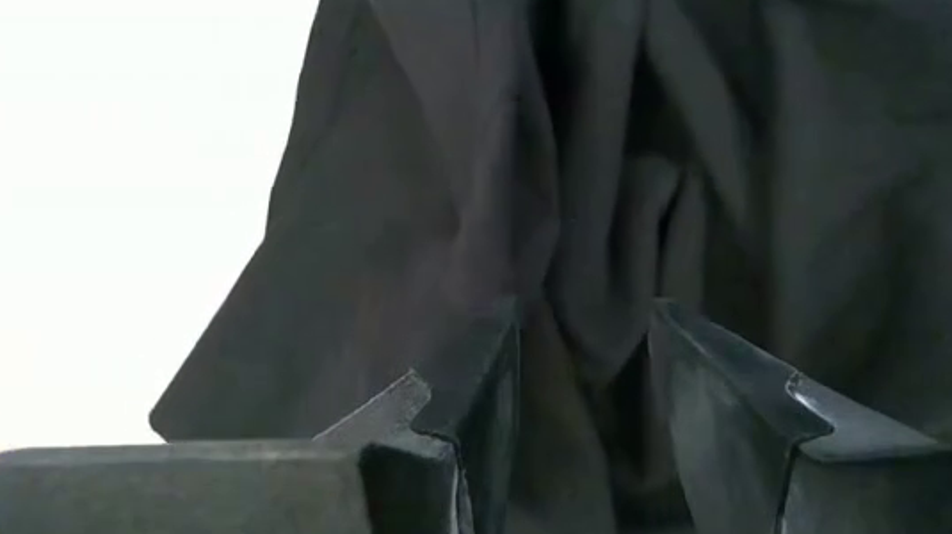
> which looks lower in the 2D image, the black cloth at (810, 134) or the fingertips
the fingertips
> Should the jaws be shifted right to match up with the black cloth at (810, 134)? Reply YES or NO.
YES
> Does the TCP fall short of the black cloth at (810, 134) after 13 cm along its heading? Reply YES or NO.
NO
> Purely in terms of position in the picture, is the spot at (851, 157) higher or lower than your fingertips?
higher
